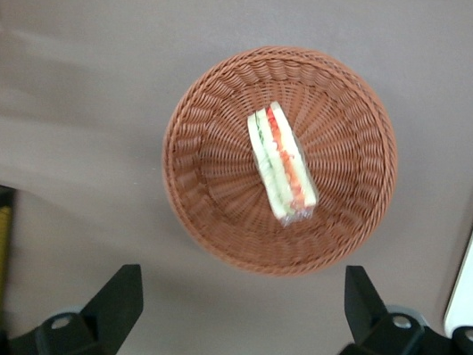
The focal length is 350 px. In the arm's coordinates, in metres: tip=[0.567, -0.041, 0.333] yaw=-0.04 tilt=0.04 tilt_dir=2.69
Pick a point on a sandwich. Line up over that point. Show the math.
Sandwich: at (282, 164)
Spot straight below the gripper: (267, 176)
Offset right in the image ≈ 0.017 m
Offset up in the image ≈ 0.013 m
Image right, in the arm's axes = (cos(yaw), sin(yaw)) = (cos(-0.04), sin(-0.04)) = (0.999, -0.040)
Image up, in the arm's axes = (-sin(yaw), cos(yaw)) = (0.040, 0.999)
Move = offset right · image right + offset up · image up = 0.017 · (0.999, -0.040) + 0.013 · (0.040, 0.999) = (0.018, 0.012) m
Goal = tip + move = (0.567, -0.041) + (0.018, 0.012) = (0.585, -0.029) m
Length of the move = √(0.018² + 0.012²) = 0.022 m
Lined up before the move (within 0.02 m)? 0.022 ≥ 0.02, so no
